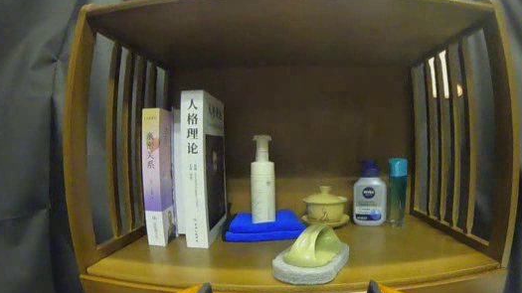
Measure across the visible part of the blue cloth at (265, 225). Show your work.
True size ≈ 12.3 cm
Opposite edges: (229, 228), (303, 223)
Size in pixels = √((303 - 229)² + (228 - 223)²) = 74 px
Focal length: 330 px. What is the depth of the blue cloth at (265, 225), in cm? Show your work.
Distance from the camera = focal length × true size / size in pixels = 330 × 12.3 / 74 = 54.9 cm
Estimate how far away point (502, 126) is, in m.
0.35
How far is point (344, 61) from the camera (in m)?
0.63
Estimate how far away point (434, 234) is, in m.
0.50
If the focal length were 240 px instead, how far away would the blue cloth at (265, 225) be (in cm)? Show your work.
Distance from the camera = focal length × true size / size in pixels = 240 × 12.3 / 74 = 39.9 cm
